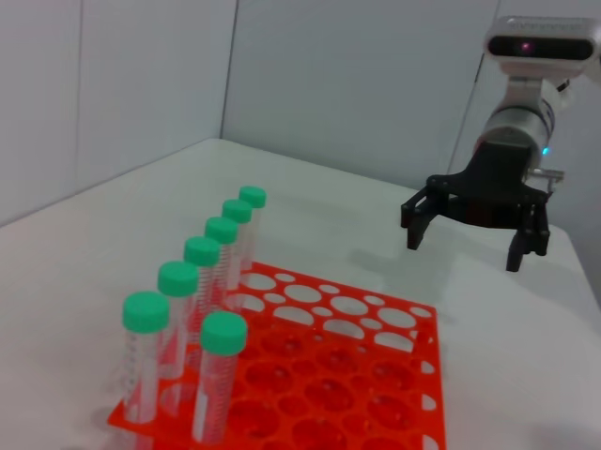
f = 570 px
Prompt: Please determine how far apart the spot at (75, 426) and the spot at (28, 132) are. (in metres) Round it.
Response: My estimate is 0.32 m.

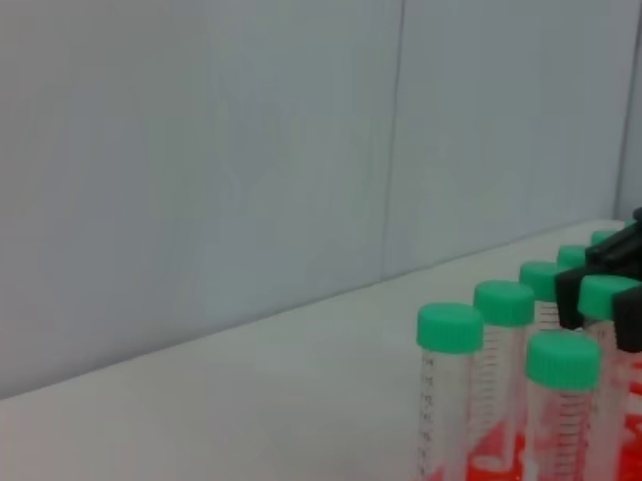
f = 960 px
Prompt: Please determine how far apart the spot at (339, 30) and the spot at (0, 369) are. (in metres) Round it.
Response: My estimate is 0.31 m.

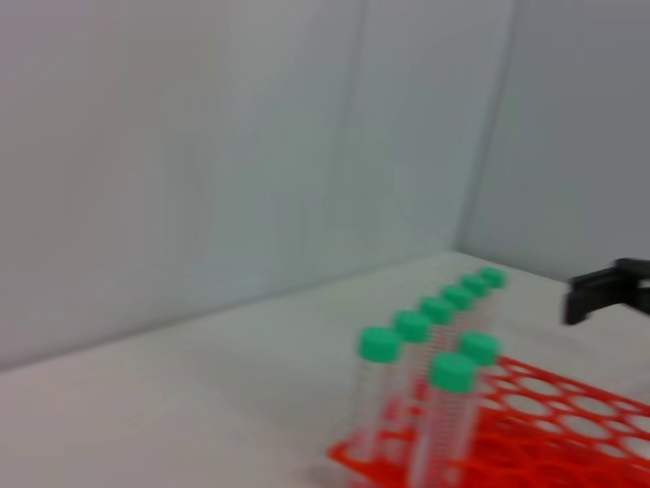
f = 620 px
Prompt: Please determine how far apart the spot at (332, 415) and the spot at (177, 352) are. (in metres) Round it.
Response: My estimate is 0.14 m.

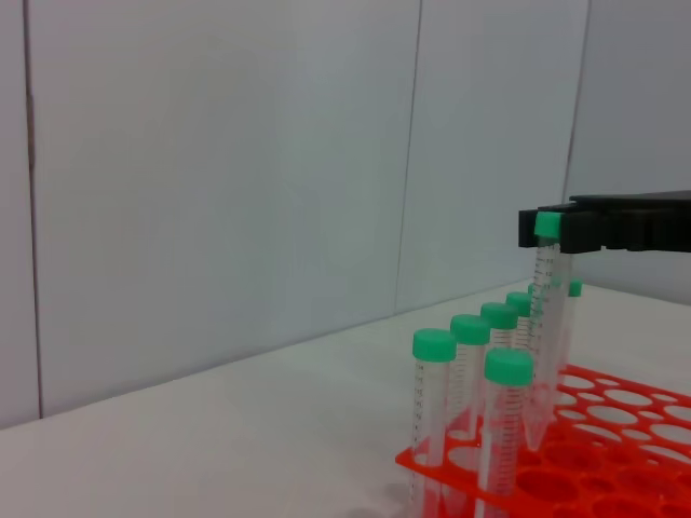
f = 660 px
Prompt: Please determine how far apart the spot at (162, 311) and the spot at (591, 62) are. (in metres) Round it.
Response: My estimate is 0.73 m.

